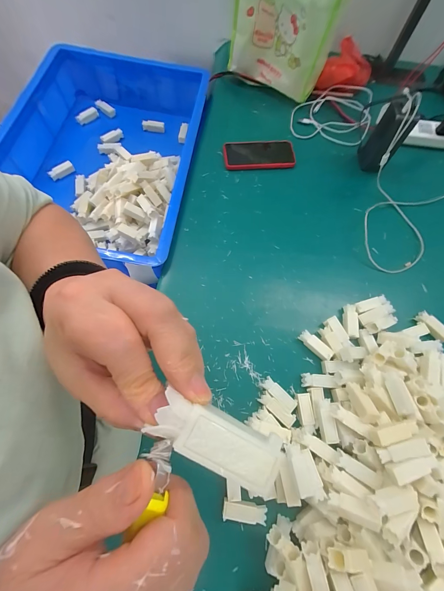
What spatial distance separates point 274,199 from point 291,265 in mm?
166

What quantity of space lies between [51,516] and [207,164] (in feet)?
2.135

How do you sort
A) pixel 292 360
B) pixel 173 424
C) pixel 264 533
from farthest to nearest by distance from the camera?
1. pixel 292 360
2. pixel 264 533
3. pixel 173 424

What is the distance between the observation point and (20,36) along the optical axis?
816mm

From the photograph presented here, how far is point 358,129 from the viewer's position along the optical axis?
0.657 meters

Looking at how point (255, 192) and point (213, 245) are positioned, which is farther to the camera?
point (255, 192)

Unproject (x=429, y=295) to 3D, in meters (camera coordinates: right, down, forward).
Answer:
(0.409, 0.000, 0.507)

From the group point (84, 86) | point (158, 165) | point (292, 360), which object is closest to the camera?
point (292, 360)

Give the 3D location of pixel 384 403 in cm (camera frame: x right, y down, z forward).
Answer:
(24.1, 16.0, 38.1)

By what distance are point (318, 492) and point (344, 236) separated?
1.516 feet

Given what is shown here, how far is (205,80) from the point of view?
0.728 metres

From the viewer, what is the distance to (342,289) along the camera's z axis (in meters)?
0.513

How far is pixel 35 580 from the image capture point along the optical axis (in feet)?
0.324

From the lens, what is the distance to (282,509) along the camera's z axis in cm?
38.4

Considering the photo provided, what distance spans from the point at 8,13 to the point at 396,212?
125.8cm

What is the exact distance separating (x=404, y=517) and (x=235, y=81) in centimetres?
100.2

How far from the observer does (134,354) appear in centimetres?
11.1

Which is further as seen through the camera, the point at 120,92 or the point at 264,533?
the point at 120,92

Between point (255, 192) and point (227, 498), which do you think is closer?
point (227, 498)

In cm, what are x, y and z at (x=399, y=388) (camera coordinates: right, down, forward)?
(26.2, 13.7, 38.0)

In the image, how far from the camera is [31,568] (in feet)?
0.331

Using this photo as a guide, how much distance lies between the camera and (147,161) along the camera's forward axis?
0.661 metres

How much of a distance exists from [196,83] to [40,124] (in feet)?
1.522
